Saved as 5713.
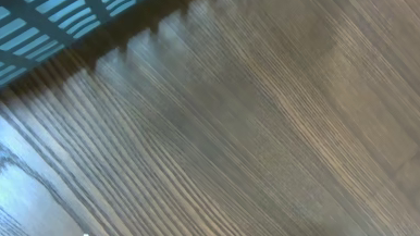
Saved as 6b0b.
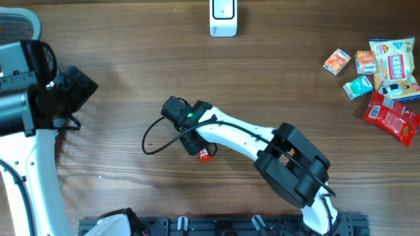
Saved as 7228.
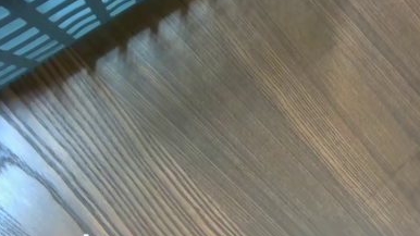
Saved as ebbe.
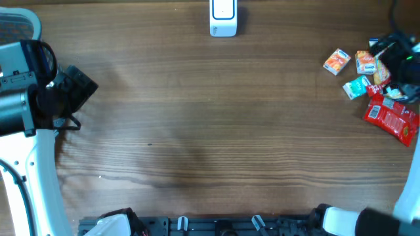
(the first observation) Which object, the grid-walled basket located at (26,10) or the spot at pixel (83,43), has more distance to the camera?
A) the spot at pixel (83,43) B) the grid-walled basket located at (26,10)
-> A
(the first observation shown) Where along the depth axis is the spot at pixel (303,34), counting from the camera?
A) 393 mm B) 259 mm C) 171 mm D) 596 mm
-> A
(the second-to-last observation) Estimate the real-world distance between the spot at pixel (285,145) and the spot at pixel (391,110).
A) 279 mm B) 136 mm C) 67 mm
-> B
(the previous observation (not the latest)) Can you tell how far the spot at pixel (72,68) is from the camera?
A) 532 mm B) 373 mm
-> B
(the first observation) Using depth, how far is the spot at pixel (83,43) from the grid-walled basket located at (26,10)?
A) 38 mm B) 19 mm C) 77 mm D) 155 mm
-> D
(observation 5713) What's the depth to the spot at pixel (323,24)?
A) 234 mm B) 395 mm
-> B
